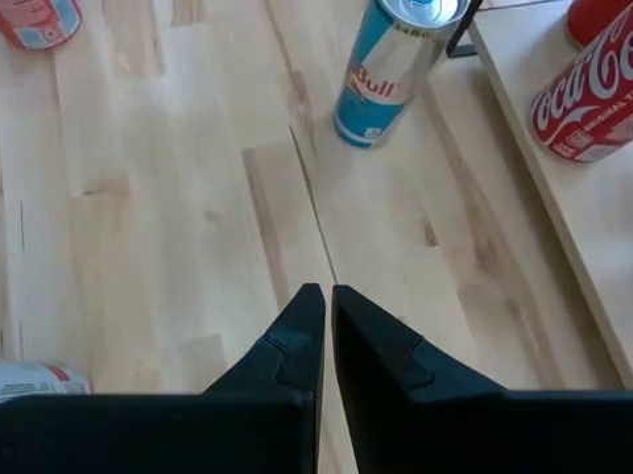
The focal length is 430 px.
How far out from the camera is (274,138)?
34.3 cm

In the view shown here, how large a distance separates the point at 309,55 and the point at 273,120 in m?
0.073

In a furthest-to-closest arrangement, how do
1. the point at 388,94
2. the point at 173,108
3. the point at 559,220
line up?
1. the point at 173,108
2. the point at 559,220
3. the point at 388,94

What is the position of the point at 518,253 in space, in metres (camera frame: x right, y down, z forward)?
(0.158, 0.013, 0.343)

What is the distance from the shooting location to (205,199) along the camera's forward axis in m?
0.320

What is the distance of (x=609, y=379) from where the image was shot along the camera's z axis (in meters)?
0.320

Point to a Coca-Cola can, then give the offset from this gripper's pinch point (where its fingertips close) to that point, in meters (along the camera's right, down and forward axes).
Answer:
[621, 79], offset (0.165, -0.106, 0.135)

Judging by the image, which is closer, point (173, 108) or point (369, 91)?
point (369, 91)

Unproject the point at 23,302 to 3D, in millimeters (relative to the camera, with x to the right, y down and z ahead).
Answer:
(-200, 45, 281)

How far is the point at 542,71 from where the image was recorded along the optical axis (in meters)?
0.341

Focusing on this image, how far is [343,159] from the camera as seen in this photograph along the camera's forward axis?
0.346 metres

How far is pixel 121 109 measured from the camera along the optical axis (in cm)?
33.2

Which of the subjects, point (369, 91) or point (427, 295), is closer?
point (369, 91)

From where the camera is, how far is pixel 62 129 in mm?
321

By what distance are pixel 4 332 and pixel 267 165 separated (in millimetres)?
216

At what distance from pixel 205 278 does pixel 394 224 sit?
5.87 inches

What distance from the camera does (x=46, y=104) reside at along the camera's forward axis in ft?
1.066
